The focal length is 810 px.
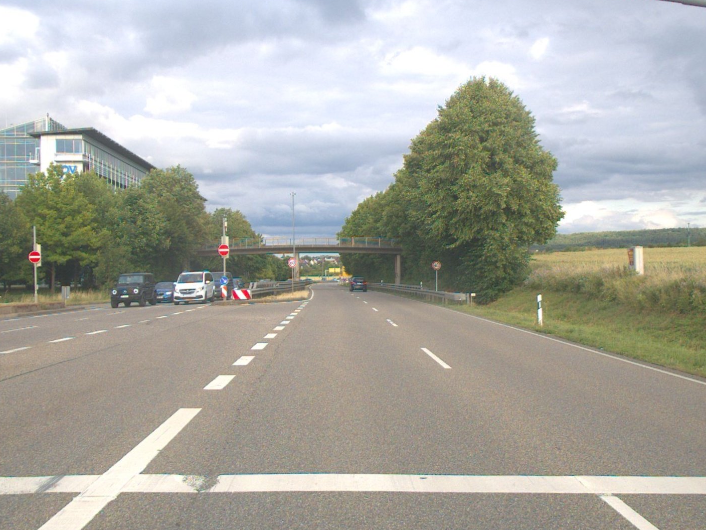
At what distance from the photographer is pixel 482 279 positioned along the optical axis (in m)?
49.9

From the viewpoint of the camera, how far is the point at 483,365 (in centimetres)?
1420

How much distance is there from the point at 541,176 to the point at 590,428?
43.0 m

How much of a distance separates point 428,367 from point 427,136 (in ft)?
147

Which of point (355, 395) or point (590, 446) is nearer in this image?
point (590, 446)

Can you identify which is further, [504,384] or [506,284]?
[506,284]

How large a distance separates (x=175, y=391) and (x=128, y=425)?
249 centimetres

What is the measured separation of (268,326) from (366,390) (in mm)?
14265

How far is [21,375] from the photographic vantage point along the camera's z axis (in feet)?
41.5

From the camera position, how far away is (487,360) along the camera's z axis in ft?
49.9

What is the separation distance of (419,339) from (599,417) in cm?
1124

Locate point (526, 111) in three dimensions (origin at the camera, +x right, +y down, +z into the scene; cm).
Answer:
(1134, -955, 5312)

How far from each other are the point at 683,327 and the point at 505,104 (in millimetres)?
30569

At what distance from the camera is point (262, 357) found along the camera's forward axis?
50.6 ft

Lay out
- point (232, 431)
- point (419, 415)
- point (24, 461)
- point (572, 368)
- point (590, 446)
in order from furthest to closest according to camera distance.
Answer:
point (572, 368) → point (419, 415) → point (232, 431) → point (590, 446) → point (24, 461)

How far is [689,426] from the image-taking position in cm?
839

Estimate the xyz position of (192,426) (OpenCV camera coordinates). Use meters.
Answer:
(-1.66, 1.59, 8.37)

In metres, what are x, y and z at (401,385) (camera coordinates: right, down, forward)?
(0.69, 1.64, 11.54)

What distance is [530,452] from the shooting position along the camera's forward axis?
7.18 metres

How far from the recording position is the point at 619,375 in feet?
42.7

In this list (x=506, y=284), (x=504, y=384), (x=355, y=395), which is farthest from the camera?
(x=506, y=284)

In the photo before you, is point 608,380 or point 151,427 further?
point 608,380

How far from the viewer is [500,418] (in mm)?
8897
